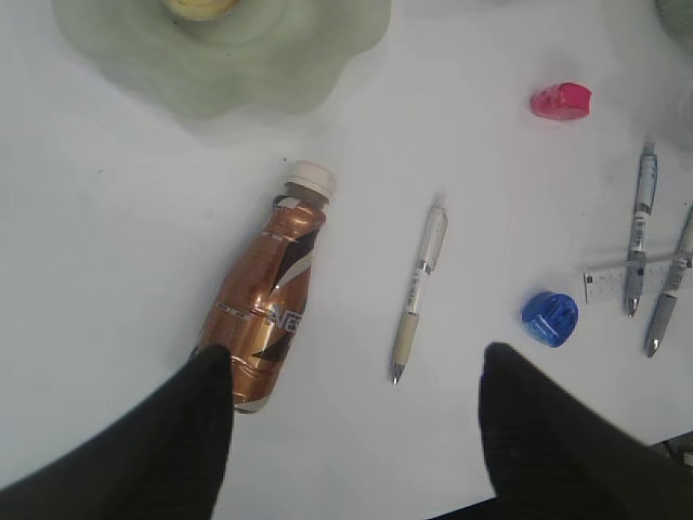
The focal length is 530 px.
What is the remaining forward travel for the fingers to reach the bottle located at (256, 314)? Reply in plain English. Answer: To be level with the bottle located at (256, 314), the gripper must still advance 18.7 cm.
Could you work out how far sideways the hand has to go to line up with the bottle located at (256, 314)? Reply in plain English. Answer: Lining my fingers up with the bottle located at (256, 314) takes a sideways move of 5.9 cm left.
